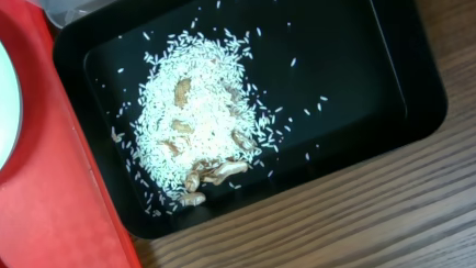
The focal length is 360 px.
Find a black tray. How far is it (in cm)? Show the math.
Pixel: (354, 38)
Endpoints: (87, 138), (417, 12)
Apparent size = sqrt((417 - 87)^2 + (138 - 12)^2) = 353 px
Actual size: about 27.4 cm
Distance from the camera = focal length * actual size / apparent size = 360 * 27.4 / 353 = 27.9 cm
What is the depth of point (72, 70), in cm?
30.6
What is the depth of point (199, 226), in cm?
33.4
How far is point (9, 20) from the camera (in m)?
0.321
